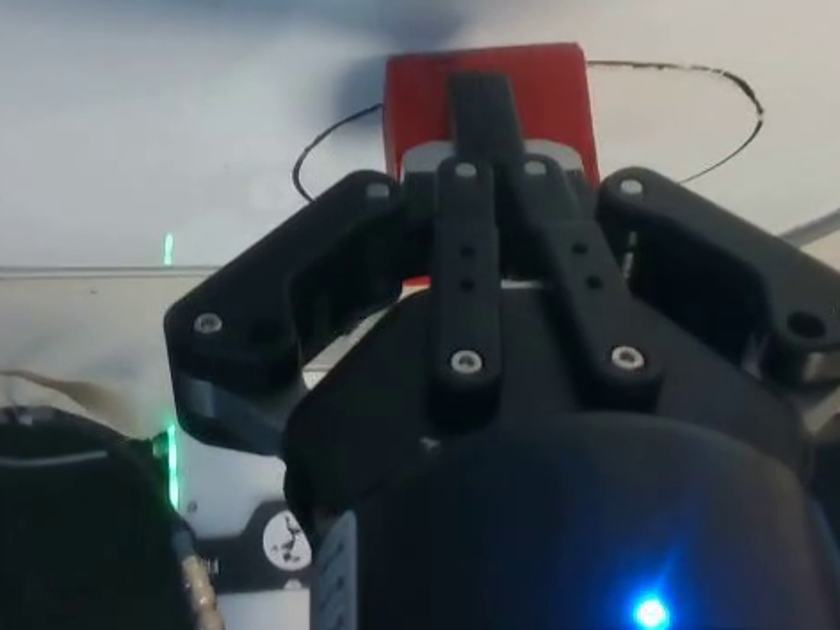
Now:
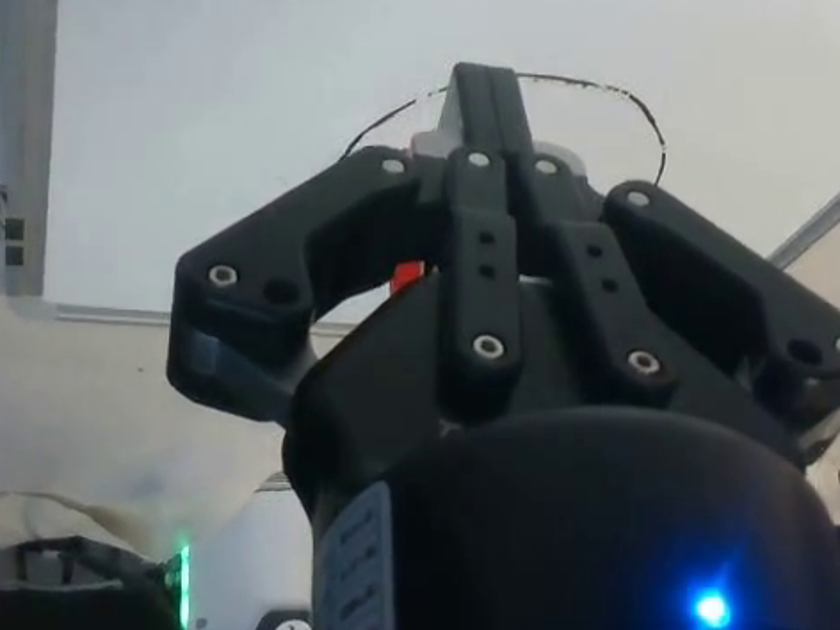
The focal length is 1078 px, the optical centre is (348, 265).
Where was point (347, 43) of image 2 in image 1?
[303, 39]
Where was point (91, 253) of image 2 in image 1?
out of view
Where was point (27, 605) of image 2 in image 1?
[20, 439]
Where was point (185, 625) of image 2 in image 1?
[175, 506]
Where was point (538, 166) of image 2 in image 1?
moved
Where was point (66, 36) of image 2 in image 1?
out of view
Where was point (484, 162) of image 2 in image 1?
moved
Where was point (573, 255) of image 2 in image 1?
moved
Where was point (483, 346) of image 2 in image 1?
moved
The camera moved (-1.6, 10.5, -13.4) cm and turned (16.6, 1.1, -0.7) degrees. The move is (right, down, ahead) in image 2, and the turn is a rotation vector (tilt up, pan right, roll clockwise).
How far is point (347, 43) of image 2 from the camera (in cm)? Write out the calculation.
Same point in image 1: (303, 39)
Lens distortion: small
Corrected for the turn = (303, 39) rotated by (-16.6, -1.1, 0.7) degrees = (284, 354)
Disparity in y = 354 - 43 = 311 px
Pixels from centre = 354 - 265 = 89 px
Depth = (focal length · move down - pixels from centre · move ahead) / disparity = (1078 · 10.5 - 89 · (-13.4)) / 311 = (11319 - (-1192.6)) / 311 = 12511.6 / 311 = 40.2 cm
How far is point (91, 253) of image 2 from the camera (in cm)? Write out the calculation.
Same point in image 1: out of view, so can't triangulate
Estimated depth ≈ 51.9 cm
